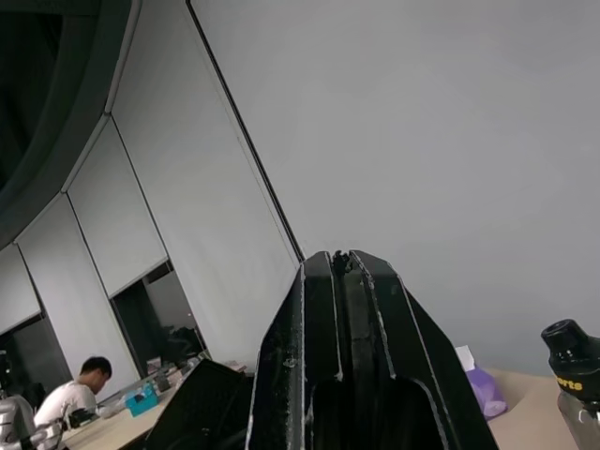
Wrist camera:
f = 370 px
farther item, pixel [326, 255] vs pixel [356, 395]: Pixel [326, 255].
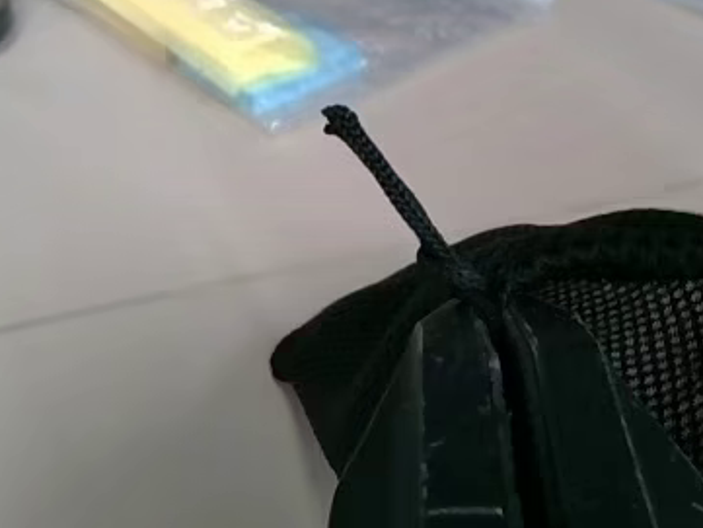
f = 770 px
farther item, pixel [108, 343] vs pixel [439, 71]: Pixel [439, 71].
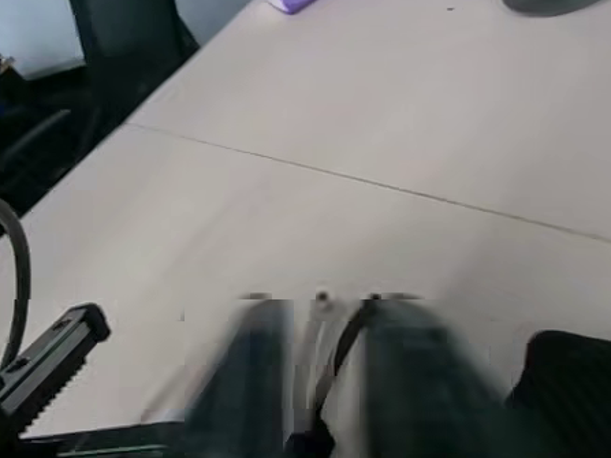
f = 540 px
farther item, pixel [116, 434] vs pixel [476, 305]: Pixel [476, 305].
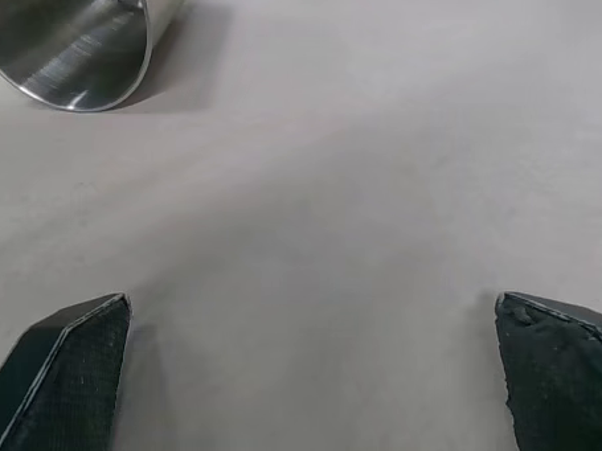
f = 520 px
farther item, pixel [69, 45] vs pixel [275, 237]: Pixel [69, 45].
